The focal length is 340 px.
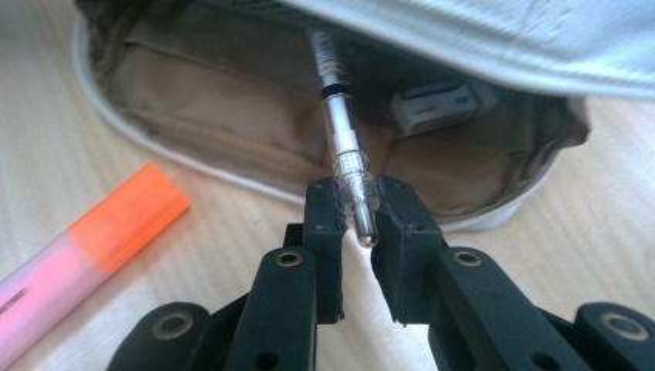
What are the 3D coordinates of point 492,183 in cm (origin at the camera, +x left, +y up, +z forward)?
(-6.8, 0.1, 13.7)

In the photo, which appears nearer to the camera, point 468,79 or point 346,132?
point 346,132

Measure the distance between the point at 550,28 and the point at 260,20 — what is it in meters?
0.134

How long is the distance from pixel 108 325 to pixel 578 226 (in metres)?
0.197

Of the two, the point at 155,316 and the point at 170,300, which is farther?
the point at 170,300

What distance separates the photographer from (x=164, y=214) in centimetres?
13.2

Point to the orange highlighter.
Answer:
(93, 238)

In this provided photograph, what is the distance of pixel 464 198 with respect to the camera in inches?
5.31

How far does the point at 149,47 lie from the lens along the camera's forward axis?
16.4 cm

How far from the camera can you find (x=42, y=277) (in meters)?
0.120

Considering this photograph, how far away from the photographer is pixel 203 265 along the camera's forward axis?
0.137 metres

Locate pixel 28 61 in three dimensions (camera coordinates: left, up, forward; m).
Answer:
(0.157, 0.065, 0.176)

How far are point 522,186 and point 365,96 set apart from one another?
73 mm

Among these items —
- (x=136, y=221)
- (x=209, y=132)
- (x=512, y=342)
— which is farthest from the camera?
(x=209, y=132)

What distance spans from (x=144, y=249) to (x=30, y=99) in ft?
0.343

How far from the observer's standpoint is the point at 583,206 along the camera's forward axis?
0.147 metres

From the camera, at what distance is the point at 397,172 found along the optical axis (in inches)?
5.51

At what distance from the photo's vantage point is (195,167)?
15.3 cm

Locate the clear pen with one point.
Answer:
[345,146]
